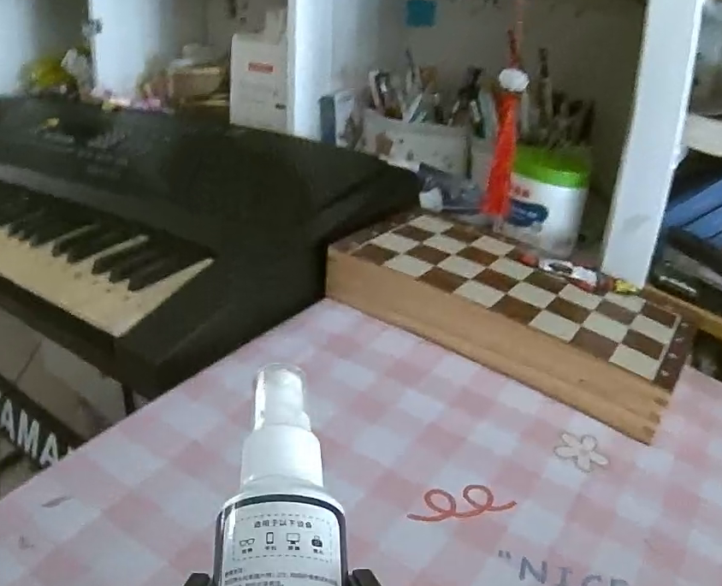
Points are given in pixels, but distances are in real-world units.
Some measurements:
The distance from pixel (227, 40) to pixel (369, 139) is 41.8 centimetres.
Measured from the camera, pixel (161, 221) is 58.3 centimetres away.
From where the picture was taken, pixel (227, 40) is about 104.0 centimetres away.
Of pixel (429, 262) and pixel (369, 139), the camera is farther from pixel (369, 139).
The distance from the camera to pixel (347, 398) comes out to 41.8 centimetres.
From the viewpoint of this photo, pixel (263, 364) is 44.2 centimetres away.
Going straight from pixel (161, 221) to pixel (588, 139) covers 50.1 centimetres.
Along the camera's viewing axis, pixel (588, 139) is 73.3 centimetres out.
